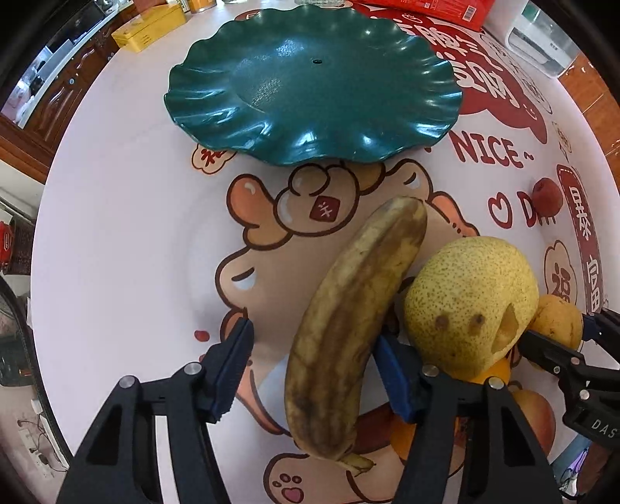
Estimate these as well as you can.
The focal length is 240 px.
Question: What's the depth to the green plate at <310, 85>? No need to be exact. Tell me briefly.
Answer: The camera is 6 inches from the green plate at <310, 85>.

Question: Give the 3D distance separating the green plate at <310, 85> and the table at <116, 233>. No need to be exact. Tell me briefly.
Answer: Straight line: 7 inches.

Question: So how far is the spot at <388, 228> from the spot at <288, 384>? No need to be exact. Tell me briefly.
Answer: About 3 inches, straight-line.

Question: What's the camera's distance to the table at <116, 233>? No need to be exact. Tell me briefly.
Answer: Roughly 5 inches.

